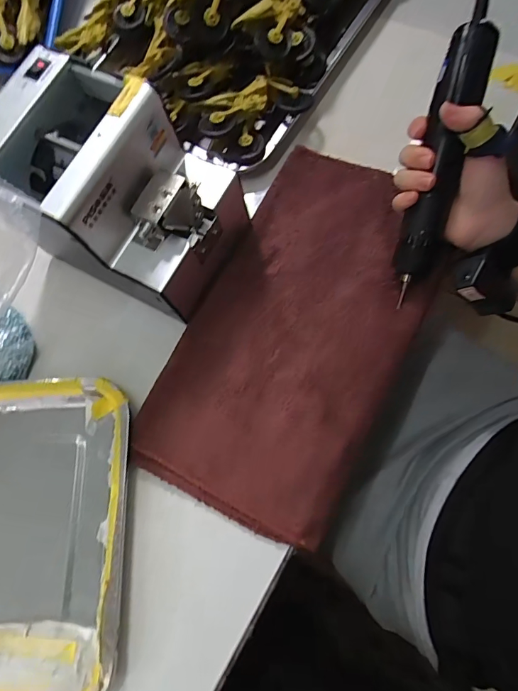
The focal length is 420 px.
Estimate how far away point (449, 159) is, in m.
0.345
